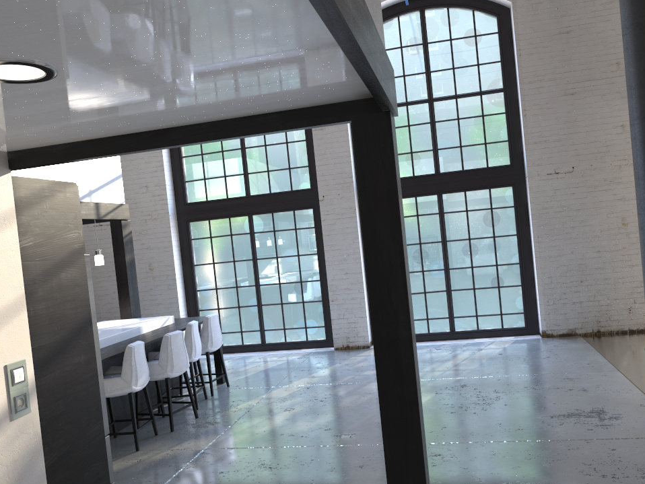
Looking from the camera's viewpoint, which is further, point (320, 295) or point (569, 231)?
point (320, 295)

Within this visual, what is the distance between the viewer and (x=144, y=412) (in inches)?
254

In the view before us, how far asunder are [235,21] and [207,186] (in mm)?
8459

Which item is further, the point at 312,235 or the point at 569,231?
the point at 312,235

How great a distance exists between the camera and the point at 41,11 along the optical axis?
1334 millimetres

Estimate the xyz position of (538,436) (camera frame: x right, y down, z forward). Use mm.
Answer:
(1701, 1529, 4639)

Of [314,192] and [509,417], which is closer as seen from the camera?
[509,417]

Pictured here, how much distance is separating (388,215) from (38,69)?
1.30m

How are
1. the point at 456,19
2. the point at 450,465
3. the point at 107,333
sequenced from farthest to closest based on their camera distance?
the point at 456,19 → the point at 107,333 → the point at 450,465

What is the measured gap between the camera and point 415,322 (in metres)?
9.10

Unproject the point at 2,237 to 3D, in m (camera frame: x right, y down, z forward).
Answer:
(-1.49, -0.02, 2.79)

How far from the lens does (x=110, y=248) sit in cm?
985

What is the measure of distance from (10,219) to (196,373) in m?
4.96

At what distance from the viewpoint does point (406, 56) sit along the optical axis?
902 cm

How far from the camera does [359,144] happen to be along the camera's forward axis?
7.79ft

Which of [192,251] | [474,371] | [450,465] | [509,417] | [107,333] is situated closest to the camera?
[450,465]

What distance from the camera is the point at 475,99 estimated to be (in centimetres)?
881

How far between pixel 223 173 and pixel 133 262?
2.64m

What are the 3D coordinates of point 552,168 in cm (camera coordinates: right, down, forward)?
(321, -102, 830)

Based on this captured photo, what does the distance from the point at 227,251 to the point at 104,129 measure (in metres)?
7.20

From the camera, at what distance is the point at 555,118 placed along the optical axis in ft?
27.1

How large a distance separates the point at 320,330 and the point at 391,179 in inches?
287

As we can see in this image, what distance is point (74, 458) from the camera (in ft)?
10.6
